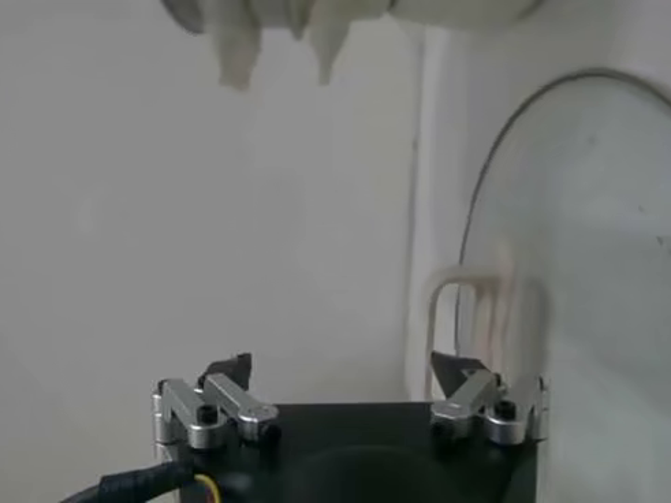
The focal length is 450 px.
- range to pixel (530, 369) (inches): 10.9
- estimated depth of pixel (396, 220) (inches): 25.1
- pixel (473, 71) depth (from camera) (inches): 15.4
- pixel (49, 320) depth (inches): 26.2
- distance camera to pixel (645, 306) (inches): 7.3
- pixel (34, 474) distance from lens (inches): 28.3
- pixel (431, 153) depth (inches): 21.3
